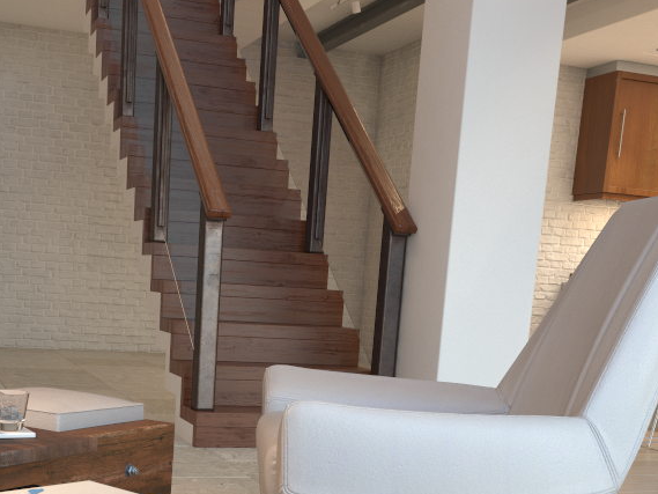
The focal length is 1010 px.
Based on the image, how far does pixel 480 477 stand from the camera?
6.37ft

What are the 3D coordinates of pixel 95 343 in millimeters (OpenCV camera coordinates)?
(-2256, 899, 9701)

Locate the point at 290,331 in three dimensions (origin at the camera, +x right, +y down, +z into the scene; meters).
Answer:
(-0.19, 0.42, 5.15)

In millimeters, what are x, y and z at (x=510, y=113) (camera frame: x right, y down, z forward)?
(770, -542, 4639)

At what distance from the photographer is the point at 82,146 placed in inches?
382

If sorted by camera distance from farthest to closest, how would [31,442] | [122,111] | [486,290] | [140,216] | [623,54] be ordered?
[623,54] > [122,111] > [140,216] > [486,290] > [31,442]

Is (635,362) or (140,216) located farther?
(140,216)

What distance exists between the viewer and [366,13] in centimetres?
921

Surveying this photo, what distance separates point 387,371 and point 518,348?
62 centimetres

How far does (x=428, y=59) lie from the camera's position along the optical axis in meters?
4.89

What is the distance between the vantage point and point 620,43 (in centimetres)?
896

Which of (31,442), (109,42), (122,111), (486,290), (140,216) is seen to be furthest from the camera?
(109,42)

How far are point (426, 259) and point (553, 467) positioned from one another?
272cm

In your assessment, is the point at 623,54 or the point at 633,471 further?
the point at 623,54

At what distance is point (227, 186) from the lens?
6075 millimetres

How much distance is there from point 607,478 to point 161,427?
117 cm

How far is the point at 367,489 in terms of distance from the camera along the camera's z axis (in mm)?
1880

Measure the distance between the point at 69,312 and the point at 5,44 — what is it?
7.92 feet

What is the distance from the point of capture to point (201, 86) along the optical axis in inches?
278

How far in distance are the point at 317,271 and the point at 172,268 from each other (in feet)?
3.01

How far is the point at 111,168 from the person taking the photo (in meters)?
9.80

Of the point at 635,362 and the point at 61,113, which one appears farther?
the point at 61,113

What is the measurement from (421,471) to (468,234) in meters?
2.74
